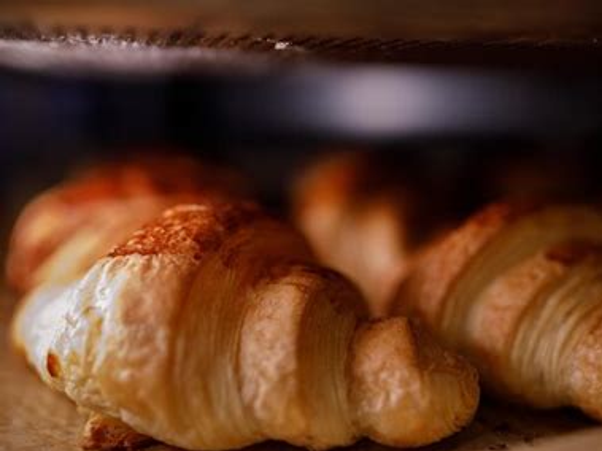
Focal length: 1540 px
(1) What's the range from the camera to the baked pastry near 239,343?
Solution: The depth is 17.0in.
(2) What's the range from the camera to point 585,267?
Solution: The depth is 19.0in.
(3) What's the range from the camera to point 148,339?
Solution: The depth is 16.6in.
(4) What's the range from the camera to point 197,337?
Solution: The depth is 16.8in.
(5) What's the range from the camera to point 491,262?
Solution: The depth is 19.4in.
